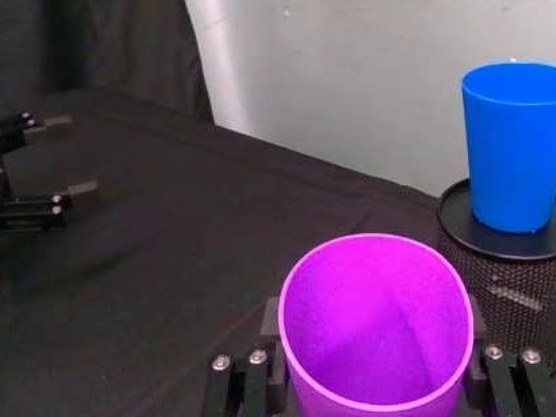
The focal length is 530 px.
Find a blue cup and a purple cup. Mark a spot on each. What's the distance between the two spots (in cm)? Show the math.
Blue cup: pixel (523, 107), depth: about 24.9 cm
Purple cup: pixel (375, 308), depth: about 16.8 cm
Offset in the image plane: about 10.4 cm
Depth offset = 24.9 - 16.8 = 8.1 cm
Straight-line distance = sqrt(offset in the image plane^2 + depth offset^2) = sqrt(10.4^2 + 8.1^2) = 13.2 cm
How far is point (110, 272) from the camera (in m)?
0.432
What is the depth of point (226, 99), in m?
1.107
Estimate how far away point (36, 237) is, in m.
0.480
